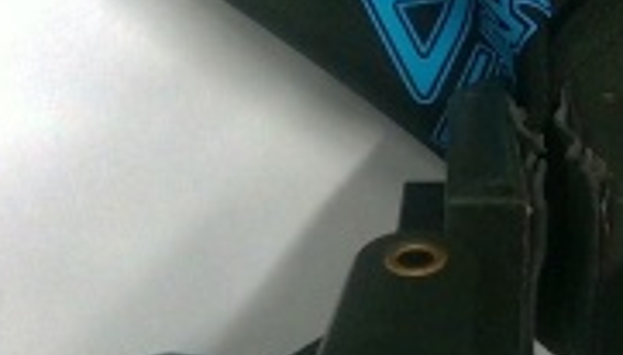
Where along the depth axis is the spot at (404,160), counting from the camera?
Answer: about 10.6 centimetres
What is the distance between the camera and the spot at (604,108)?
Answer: about 8.9 centimetres
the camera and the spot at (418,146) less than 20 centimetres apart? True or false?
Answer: true
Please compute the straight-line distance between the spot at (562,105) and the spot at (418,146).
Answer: about 2.1 centimetres
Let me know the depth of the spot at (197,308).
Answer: about 11.9 centimetres
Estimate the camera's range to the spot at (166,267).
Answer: about 12.1 centimetres
